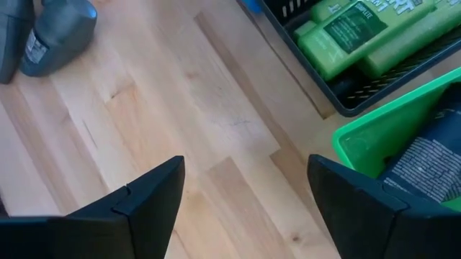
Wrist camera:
Input: In a selfie-style mirrored version of this photo, is the black basket at (x=359, y=86) on the right side?
Output: No
Input: After a pan to centre the green basket at (x=370, y=139) that stops halfway, on which side of centre does the green basket at (x=370, y=139) remain, left or right?
Output: Right
Input: Hit the green basket at (x=370, y=139) sideways toward the farthest side edge of the frame. Which way is that, right or left?
Output: Left
Input: From the camera's view, which side of the gripper, right or left, is opposite the side the green bottle at (x=369, y=21) is on?
Output: Left
